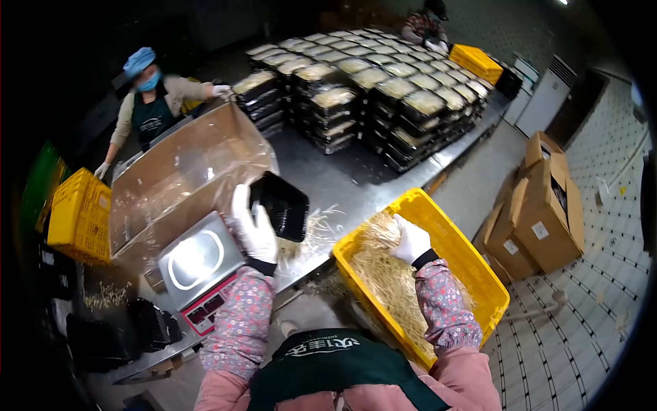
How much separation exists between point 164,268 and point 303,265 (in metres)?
0.48

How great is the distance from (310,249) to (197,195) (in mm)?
403

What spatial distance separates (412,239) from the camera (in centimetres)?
45.1

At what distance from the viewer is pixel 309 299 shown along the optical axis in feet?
4.24

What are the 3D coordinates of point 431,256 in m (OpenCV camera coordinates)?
(0.213, 0.120, 0.431)

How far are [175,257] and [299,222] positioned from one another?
0.45m

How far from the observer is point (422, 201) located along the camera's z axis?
2.366ft

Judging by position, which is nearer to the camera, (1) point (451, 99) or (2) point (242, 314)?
(2) point (242, 314)

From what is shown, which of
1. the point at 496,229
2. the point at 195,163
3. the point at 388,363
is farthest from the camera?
the point at 496,229

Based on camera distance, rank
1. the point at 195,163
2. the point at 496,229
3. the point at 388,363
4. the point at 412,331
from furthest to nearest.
1. the point at 496,229
2. the point at 195,163
3. the point at 412,331
4. the point at 388,363

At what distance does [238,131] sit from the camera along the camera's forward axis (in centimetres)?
84.4

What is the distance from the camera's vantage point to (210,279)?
1.644 feet

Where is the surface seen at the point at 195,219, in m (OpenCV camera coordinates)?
(-0.474, 0.055, 0.588)

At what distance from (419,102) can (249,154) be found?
710 mm

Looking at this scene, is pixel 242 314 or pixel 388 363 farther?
pixel 242 314

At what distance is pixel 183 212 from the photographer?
0.54 meters

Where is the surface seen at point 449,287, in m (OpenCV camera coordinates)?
(0.237, 0.177, 0.370)

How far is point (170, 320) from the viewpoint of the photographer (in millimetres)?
488

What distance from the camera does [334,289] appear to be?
1.35 meters

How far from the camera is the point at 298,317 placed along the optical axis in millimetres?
1230

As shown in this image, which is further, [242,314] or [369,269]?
[369,269]

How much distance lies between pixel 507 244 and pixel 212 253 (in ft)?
5.47

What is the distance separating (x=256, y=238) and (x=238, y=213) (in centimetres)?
6.1
